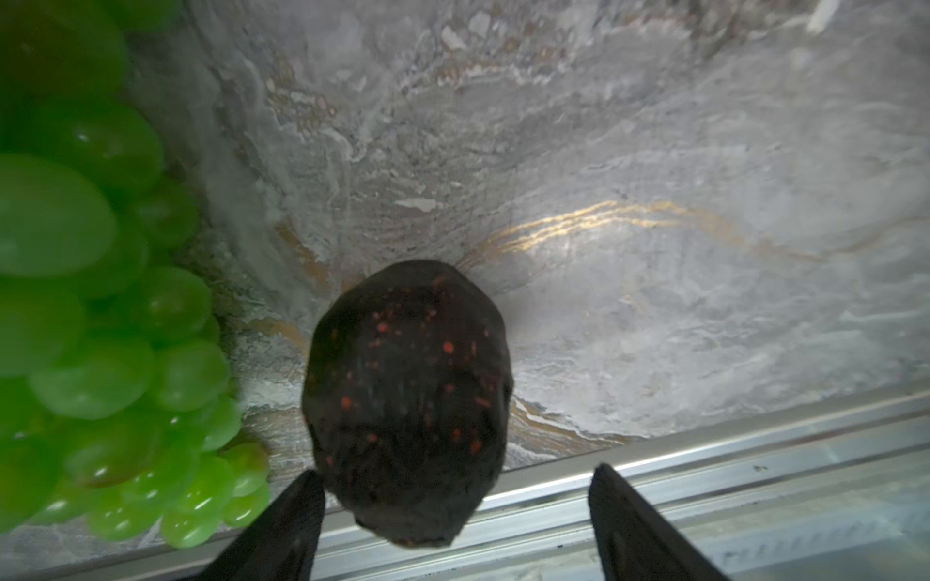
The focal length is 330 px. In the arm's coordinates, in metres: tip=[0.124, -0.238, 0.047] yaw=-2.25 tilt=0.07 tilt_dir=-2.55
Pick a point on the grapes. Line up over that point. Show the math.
Grapes: pixel (100, 302)
Where the gripper would land: (452, 488)
Error right in the picture: about -0.076 m
Error up in the picture: about 0.056 m
Picture right, in the arm's axes = (cos(yaw), sin(yaw)) = (cos(-2.25), sin(-2.25)) = (-0.628, -0.778)
Picture up, in the arm's axes = (-sin(yaw), cos(yaw)) = (0.778, -0.628)
Move = error right * picture right + error up * picture up = -0.076 * (-0.628, -0.778) + 0.056 * (0.778, -0.628) = (0.091, 0.024) m
Target = tip + move = (0.124, -0.238) + (0.091, 0.024) = (0.215, -0.214) m
Length of the move = sqrt(0.091^2 + 0.024^2) = 0.094 m
Lined up already (within 0.02 m)? 0.094 >= 0.02, so no
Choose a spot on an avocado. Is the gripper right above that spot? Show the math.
Avocado: pixel (408, 402)
Where the gripper would land: (452, 488)
Error right in the picture: about -0.010 m
Error up in the picture: about 0.044 m
Picture right, in the arm's axes = (cos(yaw), sin(yaw)) = (cos(-2.25), sin(-2.25)) = (-0.628, -0.778)
Picture up, in the arm's axes = (-sin(yaw), cos(yaw)) = (0.778, -0.628)
Move = error right * picture right + error up * picture up = -0.010 * (-0.628, -0.778) + 0.044 * (0.778, -0.628) = (0.041, -0.020) m
Target = tip + move = (0.124, -0.238) + (0.041, -0.020) = (0.165, -0.258) m
Length of the move = sqrt(0.041^2 + (-0.020)^2) = 0.046 m
Lined up (within 0.02 m)? 0.046 >= 0.02, so no
